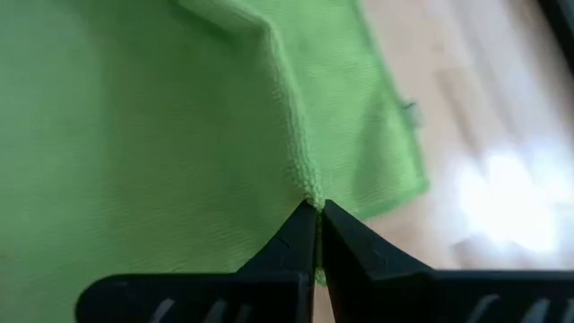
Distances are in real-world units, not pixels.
line length the spot at <113, 183> to the spot at <439, 41>: 23.4 cm
the spot at <77, 230>/the spot at <467, 30> farther from lens: the spot at <467, 30>
the spot at <439, 41> camera depth: 21.7 cm
the spot at <115, 121> depth estimate: 14.4 cm
